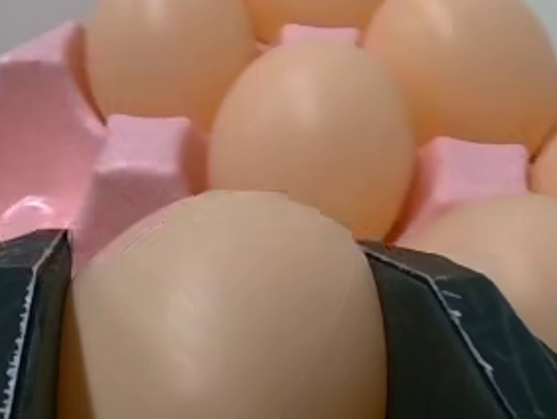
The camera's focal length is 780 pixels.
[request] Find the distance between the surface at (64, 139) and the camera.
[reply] 17 cm.
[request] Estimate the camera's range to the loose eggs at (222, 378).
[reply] 8 cm.
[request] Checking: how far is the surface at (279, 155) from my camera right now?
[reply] 14 cm.
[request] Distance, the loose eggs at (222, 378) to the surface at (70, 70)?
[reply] 11 cm.
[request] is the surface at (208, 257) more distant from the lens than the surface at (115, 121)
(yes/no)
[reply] No.
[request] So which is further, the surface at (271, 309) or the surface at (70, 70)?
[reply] The surface at (70, 70).
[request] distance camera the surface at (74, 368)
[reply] 8 cm.
